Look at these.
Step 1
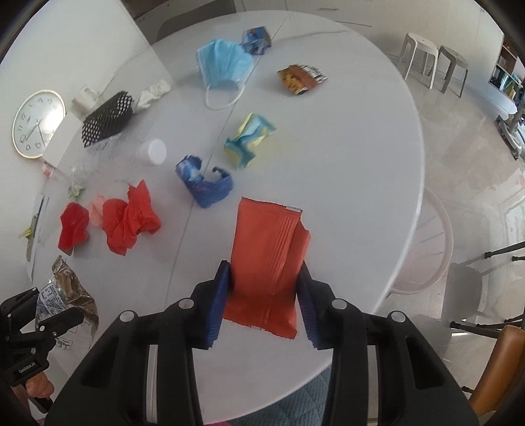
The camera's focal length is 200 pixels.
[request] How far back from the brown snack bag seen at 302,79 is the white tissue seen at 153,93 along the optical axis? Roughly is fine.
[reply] Taking the brown snack bag seen at 302,79 as the reference, the white tissue seen at 153,93 is farther away by 8 centimetres.
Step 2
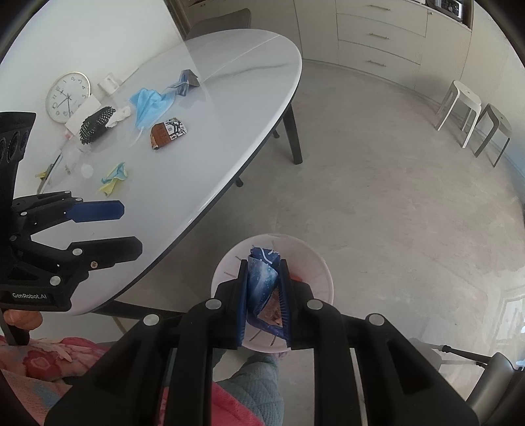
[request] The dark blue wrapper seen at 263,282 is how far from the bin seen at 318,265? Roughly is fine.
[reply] In the real scene, the bin seen at 318,265 and the dark blue wrapper seen at 263,282 are separated by 34 centimetres, point to point.
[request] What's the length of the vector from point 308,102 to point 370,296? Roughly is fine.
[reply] The 3D distance between point 308,102 and point 370,296 comes to 136 centimetres.
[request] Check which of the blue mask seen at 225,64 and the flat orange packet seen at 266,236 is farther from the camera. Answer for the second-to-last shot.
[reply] For the blue mask seen at 225,64 versus the flat orange packet seen at 266,236, the deeper object is the blue mask.
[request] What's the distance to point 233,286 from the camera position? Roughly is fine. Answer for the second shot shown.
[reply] Along the camera's viewing axis, point 233,286 is 9 centimetres out.
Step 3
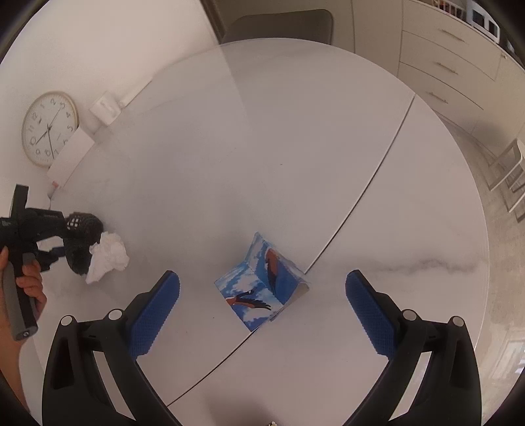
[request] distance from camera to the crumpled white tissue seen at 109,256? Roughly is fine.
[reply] The scene depth at the crumpled white tissue seen at 109,256 is 20 centimetres.
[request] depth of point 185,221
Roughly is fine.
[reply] The distance between the lens and point 185,221 is 22 centimetres.
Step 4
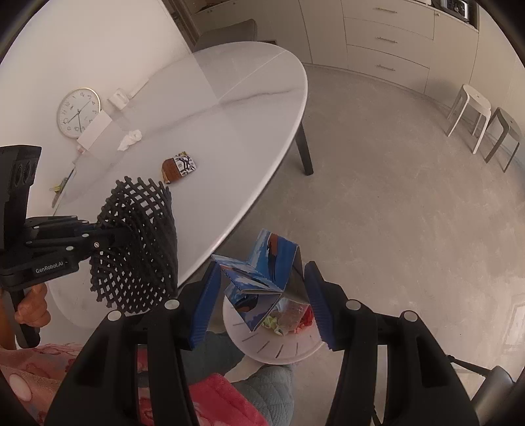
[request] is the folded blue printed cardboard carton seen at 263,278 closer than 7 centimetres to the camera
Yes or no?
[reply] No.
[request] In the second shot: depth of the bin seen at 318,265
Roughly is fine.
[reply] The bin seen at 318,265 is at a depth of 40 centimetres.
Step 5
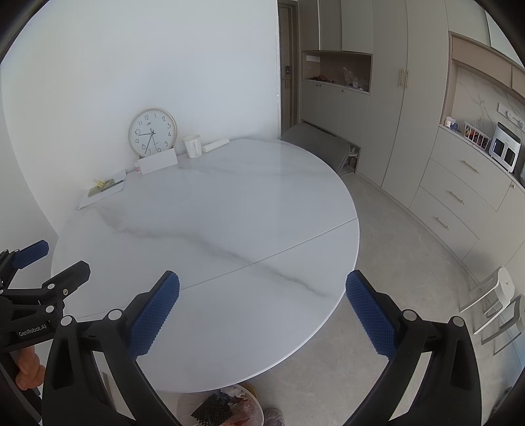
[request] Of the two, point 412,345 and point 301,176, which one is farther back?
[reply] Of point 412,345 and point 301,176, the camera is farther from point 301,176.
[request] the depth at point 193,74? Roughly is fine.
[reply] The camera sees point 193,74 at a depth of 77 centimetres.
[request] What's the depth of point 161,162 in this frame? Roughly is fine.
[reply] The distance between the lens and point 161,162 is 87 centimetres.
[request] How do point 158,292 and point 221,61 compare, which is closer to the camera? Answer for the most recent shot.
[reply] Between point 221,61 and point 158,292, the nearer to the camera turns out to be point 158,292.
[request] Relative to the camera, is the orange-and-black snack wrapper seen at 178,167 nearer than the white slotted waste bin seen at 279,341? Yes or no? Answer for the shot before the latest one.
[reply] Yes.
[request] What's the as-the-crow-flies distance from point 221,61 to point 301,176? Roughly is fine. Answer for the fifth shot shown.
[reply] The Euclidean distance from point 221,61 to point 301,176 measures 72 centimetres.
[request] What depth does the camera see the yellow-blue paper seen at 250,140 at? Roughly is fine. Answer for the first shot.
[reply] Seen from the camera, the yellow-blue paper seen at 250,140 lies at a depth of 18 centimetres.
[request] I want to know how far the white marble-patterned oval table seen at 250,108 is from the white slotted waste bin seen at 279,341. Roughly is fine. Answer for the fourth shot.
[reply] Measured point to point, the white marble-patterned oval table seen at 250,108 and the white slotted waste bin seen at 279,341 are 59 centimetres apart.
